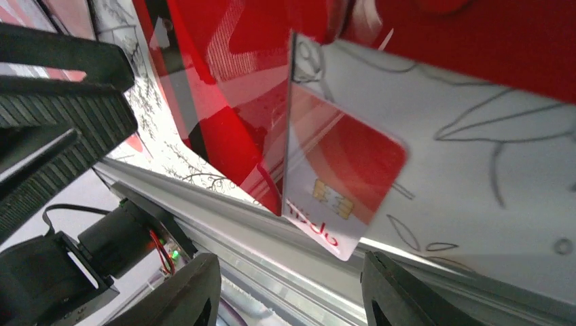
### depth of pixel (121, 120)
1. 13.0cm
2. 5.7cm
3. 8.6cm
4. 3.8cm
3

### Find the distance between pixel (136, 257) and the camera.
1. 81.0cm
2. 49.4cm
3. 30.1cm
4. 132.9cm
3

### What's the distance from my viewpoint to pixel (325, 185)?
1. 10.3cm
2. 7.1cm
2

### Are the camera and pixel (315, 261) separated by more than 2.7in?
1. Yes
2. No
1

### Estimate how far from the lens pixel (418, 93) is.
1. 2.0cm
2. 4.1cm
2

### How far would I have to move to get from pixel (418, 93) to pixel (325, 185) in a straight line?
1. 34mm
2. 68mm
1

